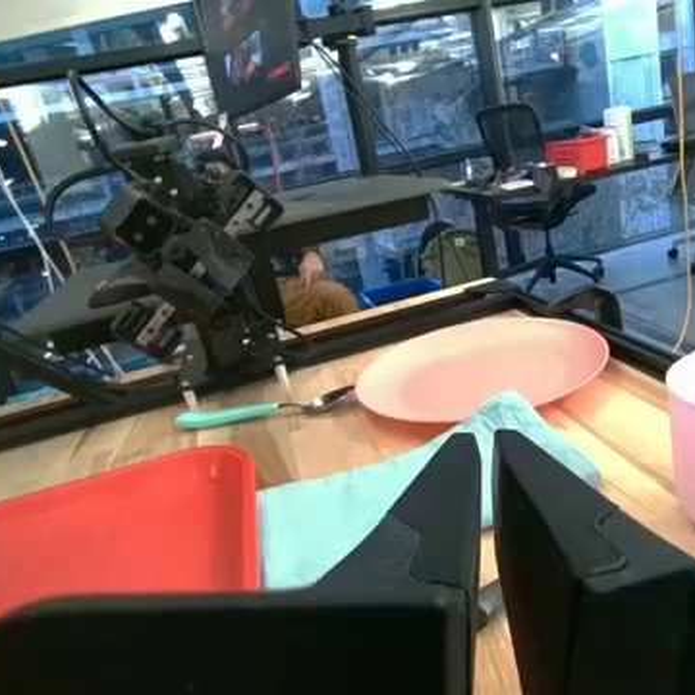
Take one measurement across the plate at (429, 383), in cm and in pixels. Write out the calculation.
Actual size: about 24.7 cm
Opposite edges: (358, 392), (606, 344)
Apparent size = sqrt((606 - 358)^2 + (392 - 344)^2) = 253 px
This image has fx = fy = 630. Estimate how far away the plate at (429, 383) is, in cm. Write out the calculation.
Distance = focal length * actual size / apparent size = 630 * 24.7 / 253 = 61.5 cm
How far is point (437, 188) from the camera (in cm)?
115.7
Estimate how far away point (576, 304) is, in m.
0.714
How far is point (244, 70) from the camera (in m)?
1.268
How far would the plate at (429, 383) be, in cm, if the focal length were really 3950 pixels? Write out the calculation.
Distance = focal length * actual size / apparent size = 3950 * 24.7 / 253 = 385.6 cm
